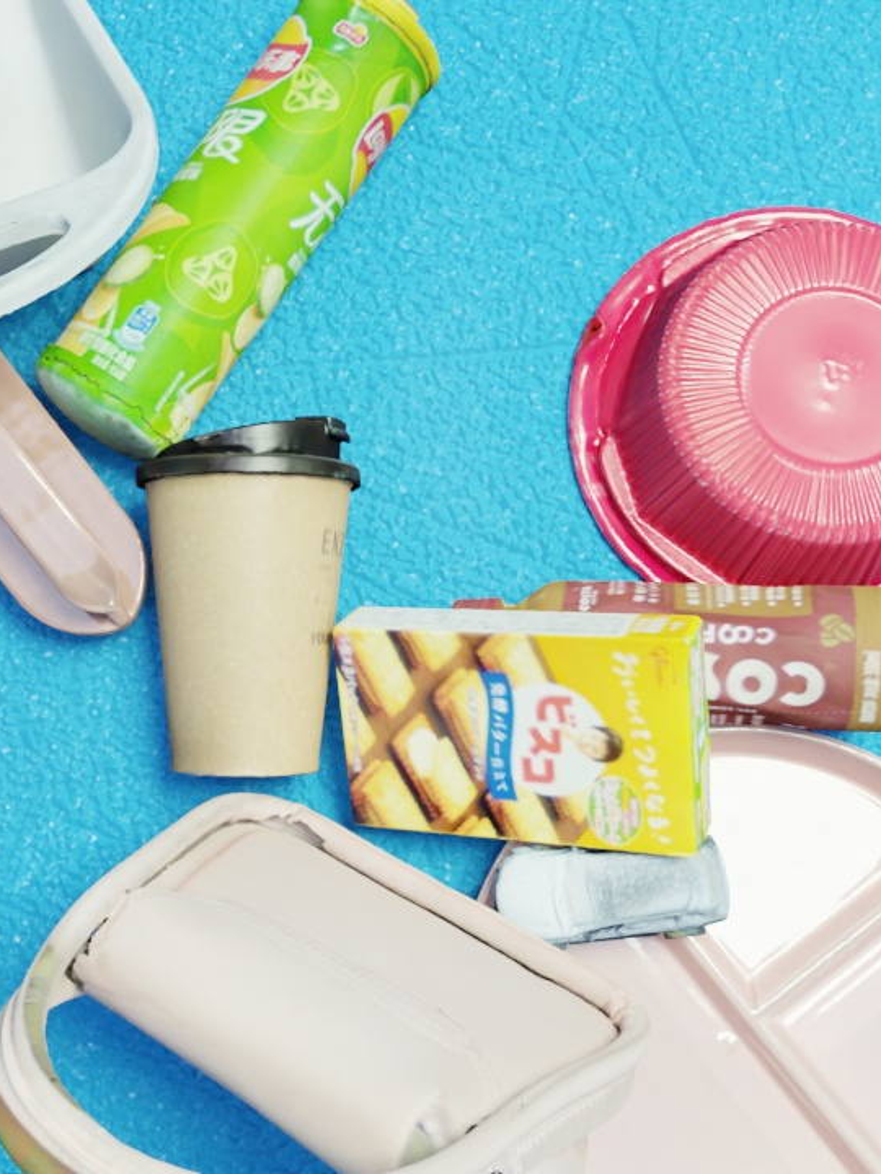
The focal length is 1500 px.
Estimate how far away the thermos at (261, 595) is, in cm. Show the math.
Edges: (242, 427), (284, 777)
Physical span across the line of sight ≈ 14.4 cm
Span in the image = sqrt((284 - 242)^2 + (777 - 427)^2) = 353 px
Depth = focal length * physical span / span in the image = 1500 * 14.4 / 353 = 61.2 cm
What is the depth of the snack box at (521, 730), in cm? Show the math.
Edges: (342, 723), (708, 735)
Physical span across the line of sight ≈ 14.2 cm
Span in the image = sqrt((708 - 342)^2 + (735 - 723)^2) = 366 px
Depth = focal length * physical span / span in the image = 1500 * 14.2 / 366 = 58.2 cm
